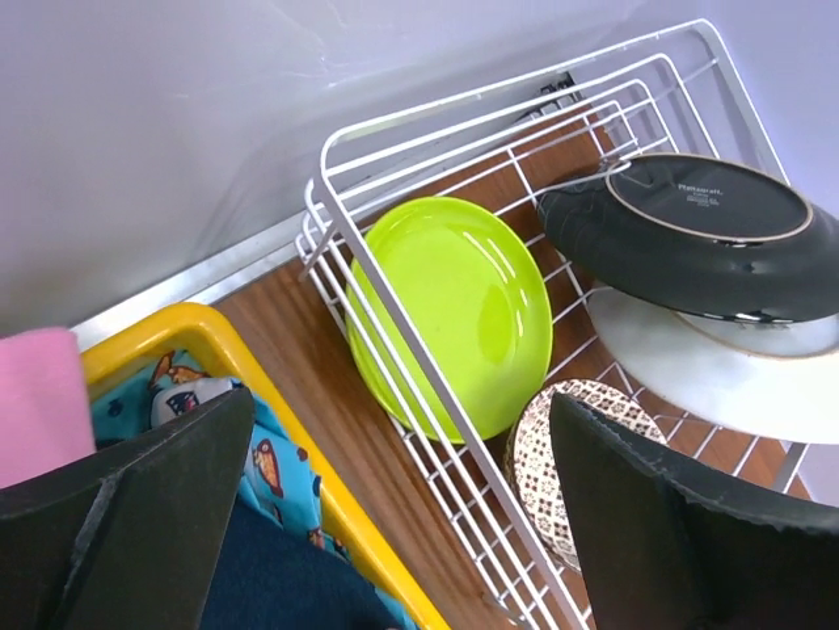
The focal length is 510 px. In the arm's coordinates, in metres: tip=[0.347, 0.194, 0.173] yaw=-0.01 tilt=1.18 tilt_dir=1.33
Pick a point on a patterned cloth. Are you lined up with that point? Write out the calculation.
Patterned cloth: at (278, 486)
Where the gripper would land, going straight down: (264, 432)
Error right in the image ~ -0.011 m (as if seen from straight overhead; perspective puts the point's pixel right of the landing spot)
Error up in the image ~ -0.026 m
Image right, in the arm's axes = (cos(yaw), sin(yaw)) = (cos(-0.01), sin(-0.01)) = (1.000, -0.010)
Image up, in the arm's axes = (-sin(yaw), cos(yaw)) = (0.010, 1.000)
Move = error right * image right + error up * image up = -0.011 * (1.000, -0.010) + (-0.026) * (0.010, 1.000) = (-0.011, -0.026) m
Target = tip + move = (0.347, 0.194) + (-0.011, -0.026) = (0.336, 0.168) m
Length of the move = sqrt((-0.011)**2 + (-0.026)**2) = 0.028 m
Lined up (within 0.02 m)? 0.028 >= 0.02, so no
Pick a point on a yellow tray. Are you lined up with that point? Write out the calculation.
Yellow tray: at (197, 328)
Where the gripper would land, going straight down: (264, 432)
Error right in the image ~ -0.047 m
Error up in the image ~ 0.038 m
Image right, in the arm's axes = (cos(yaw), sin(yaw)) = (cos(-0.01), sin(-0.01)) = (1.000, -0.010)
Image up, in the arm's axes = (-sin(yaw), cos(yaw)) = (0.010, 1.000)
Move = error right * image right + error up * image up = -0.047 * (1.000, -0.010) + 0.038 * (0.010, 1.000) = (-0.047, 0.038) m
Target = tip + move = (0.347, 0.194) + (-0.047, 0.038) = (0.300, 0.232) m
Length of the move = sqrt((-0.047)**2 + 0.038**2) = 0.060 m
Lined up (within 0.02 m)? 0.060 >= 0.02, so no
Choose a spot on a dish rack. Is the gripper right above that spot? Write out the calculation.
Dish rack: at (662, 91)
Where the gripper would land, going straight down: (264, 432)
Error right in the image ~ 0.310 m
Error up in the image ~ 0.308 m
Image right, in the arm's axes = (cos(yaw), sin(yaw)) = (cos(-0.01), sin(-0.01)) = (1.000, -0.010)
Image up, in the arm's axes = (-sin(yaw), cos(yaw)) = (0.010, 1.000)
Move = error right * image right + error up * image up = 0.310 * (1.000, -0.010) + 0.308 * (0.010, 1.000) = (0.313, 0.305) m
Target = tip + move = (0.347, 0.194) + (0.313, 0.305) = (0.660, 0.499) m
Length of the move = sqrt(0.313**2 + 0.305**2) = 0.437 m
Lined up (within 0.02 m)? 0.437 >= 0.02, so no
